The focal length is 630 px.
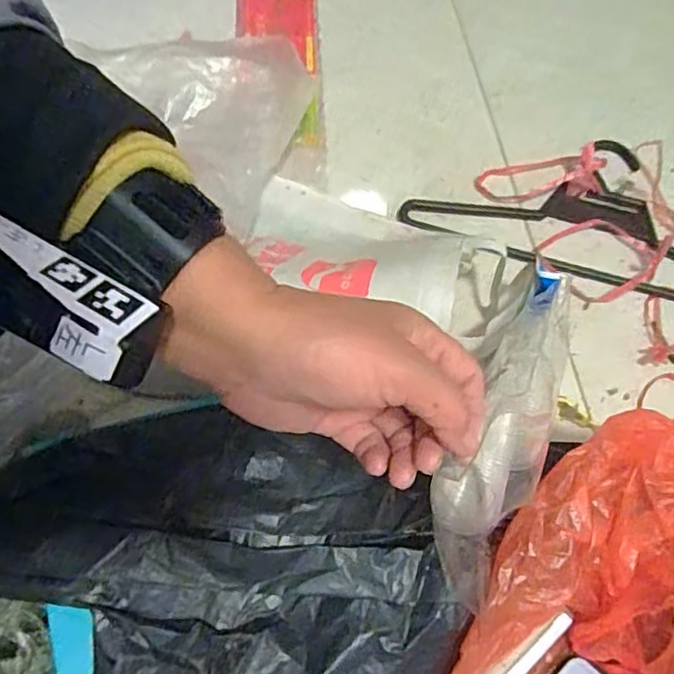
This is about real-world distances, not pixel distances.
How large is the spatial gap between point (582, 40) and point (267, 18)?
1.287 feet

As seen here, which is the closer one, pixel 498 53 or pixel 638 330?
pixel 638 330

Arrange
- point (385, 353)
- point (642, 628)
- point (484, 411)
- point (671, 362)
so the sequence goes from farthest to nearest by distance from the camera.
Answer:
point (671, 362) → point (642, 628) → point (484, 411) → point (385, 353)

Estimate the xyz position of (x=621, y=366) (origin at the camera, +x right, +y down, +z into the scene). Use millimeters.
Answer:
(288, 30, 613)

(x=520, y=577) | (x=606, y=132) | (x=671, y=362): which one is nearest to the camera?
(x=520, y=577)

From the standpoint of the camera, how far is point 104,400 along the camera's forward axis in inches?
24.29

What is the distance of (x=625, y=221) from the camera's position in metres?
0.681

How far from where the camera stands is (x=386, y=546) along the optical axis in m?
0.411

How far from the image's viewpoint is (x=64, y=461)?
455mm

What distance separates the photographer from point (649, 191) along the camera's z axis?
70.1 cm

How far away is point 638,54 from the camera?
0.779 meters

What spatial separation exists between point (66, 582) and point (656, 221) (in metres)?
0.650

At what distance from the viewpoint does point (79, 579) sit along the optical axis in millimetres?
393

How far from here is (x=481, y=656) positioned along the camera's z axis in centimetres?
38.7

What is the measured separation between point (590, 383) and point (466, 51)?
0.453 meters

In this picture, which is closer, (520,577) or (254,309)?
(254,309)

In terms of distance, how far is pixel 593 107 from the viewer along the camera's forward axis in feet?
2.480

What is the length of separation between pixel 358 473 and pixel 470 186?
1.324 feet

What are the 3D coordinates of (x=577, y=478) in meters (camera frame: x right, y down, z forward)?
(0.161, 0.095, 0.402)

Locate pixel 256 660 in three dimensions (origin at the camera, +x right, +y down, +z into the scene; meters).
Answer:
(-0.051, 0.203, 0.387)

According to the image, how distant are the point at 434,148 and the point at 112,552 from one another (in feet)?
1.831

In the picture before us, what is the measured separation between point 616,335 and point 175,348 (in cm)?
50.7

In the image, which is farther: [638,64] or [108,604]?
[638,64]
